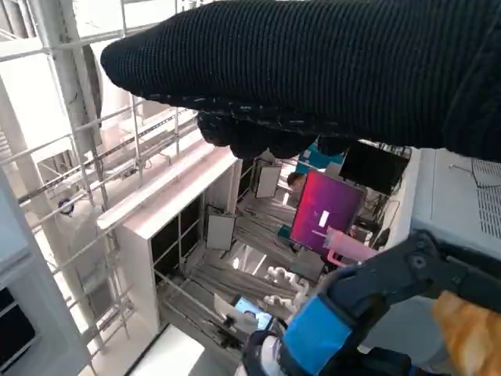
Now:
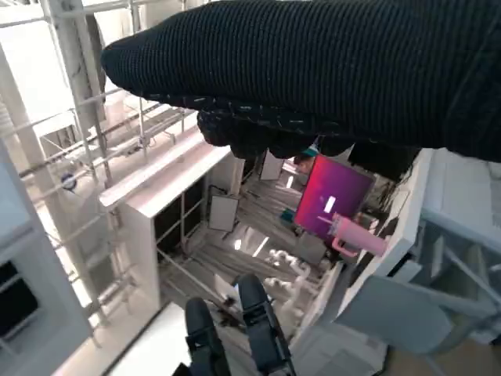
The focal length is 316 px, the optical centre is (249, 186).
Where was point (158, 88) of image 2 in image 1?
on the gripper
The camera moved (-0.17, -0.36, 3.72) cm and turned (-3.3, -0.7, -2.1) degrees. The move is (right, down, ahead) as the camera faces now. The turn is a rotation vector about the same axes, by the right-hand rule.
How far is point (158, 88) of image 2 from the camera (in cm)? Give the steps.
Same point in image 1: it moves with the camera, so can't triangulate
Estimated depth: about 7.9 cm
